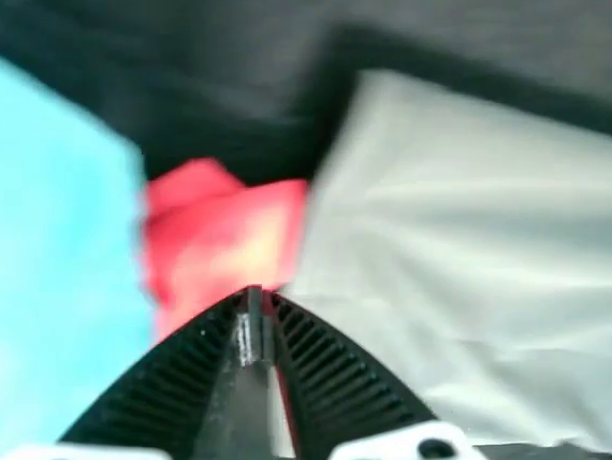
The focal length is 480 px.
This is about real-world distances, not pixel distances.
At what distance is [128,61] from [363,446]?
4.86 inches

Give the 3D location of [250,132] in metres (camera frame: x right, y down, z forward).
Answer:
(-0.017, -0.031, 0.155)

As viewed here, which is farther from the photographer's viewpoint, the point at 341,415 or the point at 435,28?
the point at 435,28

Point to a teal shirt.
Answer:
(45, 198)

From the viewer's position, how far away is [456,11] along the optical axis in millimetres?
138

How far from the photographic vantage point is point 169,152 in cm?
15.7

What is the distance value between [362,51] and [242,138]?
0.148ft

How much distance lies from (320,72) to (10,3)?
0.09m

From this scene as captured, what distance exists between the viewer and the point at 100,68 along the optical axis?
14.5cm

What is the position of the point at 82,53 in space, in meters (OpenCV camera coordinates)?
(-0.065, -0.051, 0.143)

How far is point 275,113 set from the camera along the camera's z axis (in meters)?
0.15

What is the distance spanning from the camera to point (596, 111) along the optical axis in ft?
0.50

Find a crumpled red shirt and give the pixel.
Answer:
[222,230]

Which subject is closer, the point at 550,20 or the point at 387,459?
the point at 387,459

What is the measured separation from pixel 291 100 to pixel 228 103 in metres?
0.02

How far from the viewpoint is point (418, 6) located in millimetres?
138

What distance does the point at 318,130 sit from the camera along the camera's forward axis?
15.4cm

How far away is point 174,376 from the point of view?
0.09m
